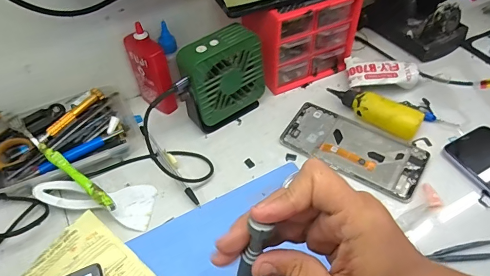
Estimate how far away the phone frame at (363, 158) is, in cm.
45.0
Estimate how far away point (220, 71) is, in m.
0.435
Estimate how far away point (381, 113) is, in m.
0.455
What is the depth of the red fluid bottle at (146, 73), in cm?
47.1
